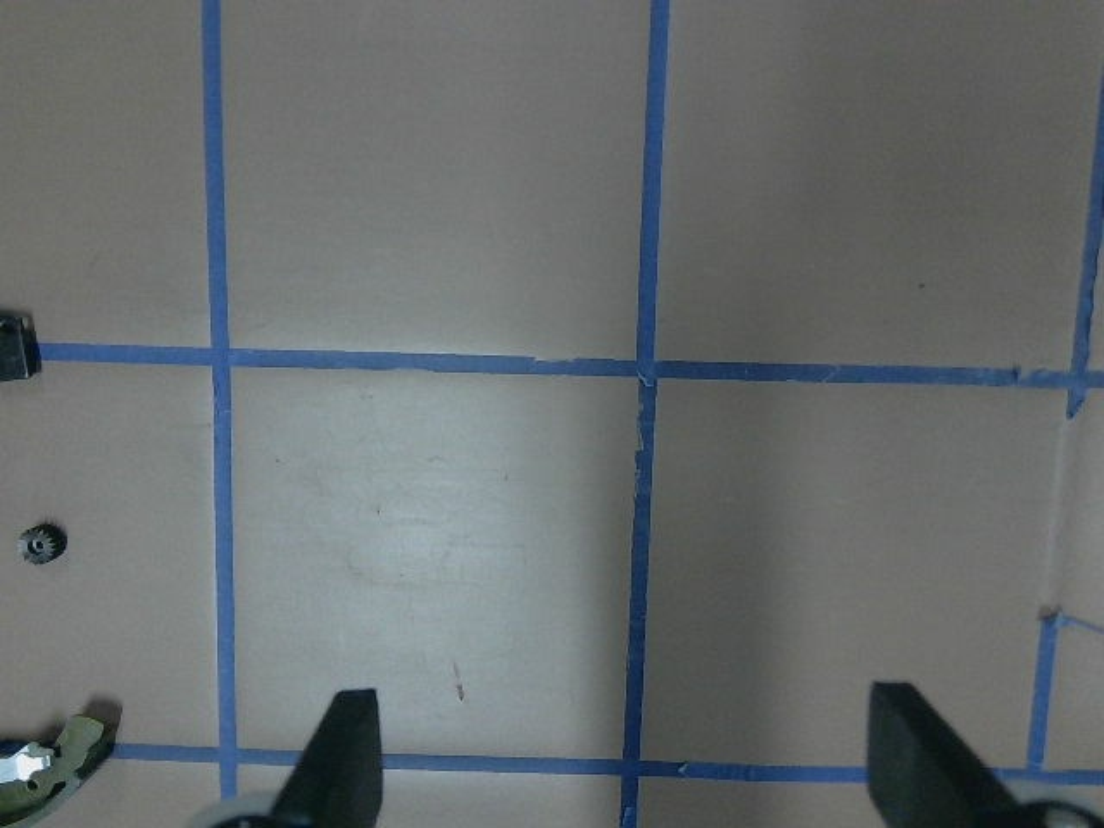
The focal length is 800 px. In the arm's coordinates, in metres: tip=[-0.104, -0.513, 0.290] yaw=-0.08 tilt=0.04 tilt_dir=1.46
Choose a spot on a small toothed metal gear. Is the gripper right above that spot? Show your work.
Small toothed metal gear: pixel (43, 542)
Going straight down, the gripper lands at: (582, 476)
Error right in the image: about -0.310 m
Error up in the image: about -0.030 m
Image right, in the arm's axes = (cos(yaw), sin(yaw)) = (cos(-0.08), sin(-0.08)) = (0.997, -0.080)
Image up, in the arm's axes = (-sin(yaw), cos(yaw)) = (0.080, 0.997)
Move = error right * image right + error up * image up = -0.310 * (0.997, -0.080) + (-0.030) * (0.080, 0.997) = (-0.311, -0.005) m
Goal = tip + move = (-0.104, -0.513) + (-0.311, -0.005) = (-0.415, -0.518) m
Distance to move = sqrt((-0.311)^2 + (-0.005)^2) = 0.311 m
Lined up (within 0.02 m)? 0.311 >= 0.02, so no
